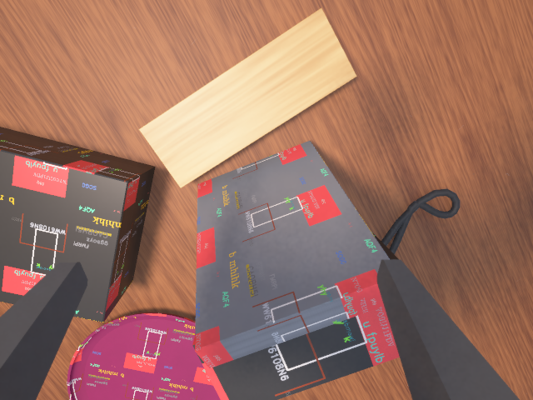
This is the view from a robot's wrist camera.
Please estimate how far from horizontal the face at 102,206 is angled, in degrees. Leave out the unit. 0
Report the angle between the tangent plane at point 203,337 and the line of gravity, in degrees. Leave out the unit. 20
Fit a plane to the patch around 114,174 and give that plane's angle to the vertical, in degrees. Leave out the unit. 1
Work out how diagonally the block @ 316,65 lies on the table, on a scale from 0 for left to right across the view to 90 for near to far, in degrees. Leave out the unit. 32
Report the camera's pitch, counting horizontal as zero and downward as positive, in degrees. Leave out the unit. 75
